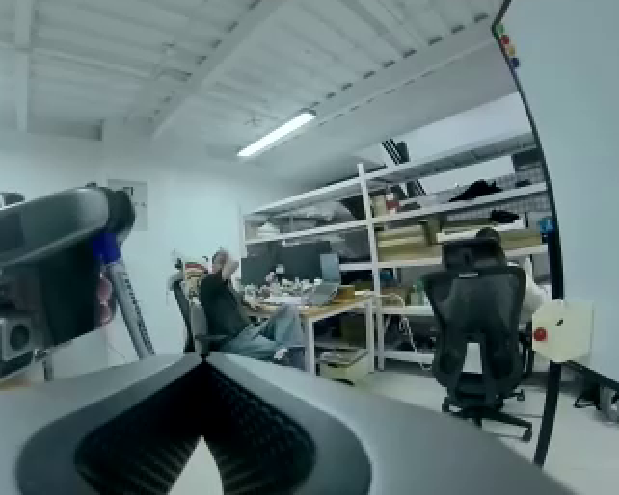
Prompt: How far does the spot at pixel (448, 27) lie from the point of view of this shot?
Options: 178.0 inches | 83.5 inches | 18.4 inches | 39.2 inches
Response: 83.5 inches

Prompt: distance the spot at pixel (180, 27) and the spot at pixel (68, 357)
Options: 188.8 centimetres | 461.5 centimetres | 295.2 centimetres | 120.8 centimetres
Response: 295.2 centimetres

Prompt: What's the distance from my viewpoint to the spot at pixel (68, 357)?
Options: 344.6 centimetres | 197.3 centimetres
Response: 197.3 centimetres

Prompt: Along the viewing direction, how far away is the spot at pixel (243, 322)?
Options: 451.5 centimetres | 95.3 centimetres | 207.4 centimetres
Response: 207.4 centimetres

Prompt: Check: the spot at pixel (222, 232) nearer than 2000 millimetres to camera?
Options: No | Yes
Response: No

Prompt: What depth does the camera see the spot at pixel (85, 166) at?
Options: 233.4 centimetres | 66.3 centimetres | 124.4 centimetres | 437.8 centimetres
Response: 233.4 centimetres

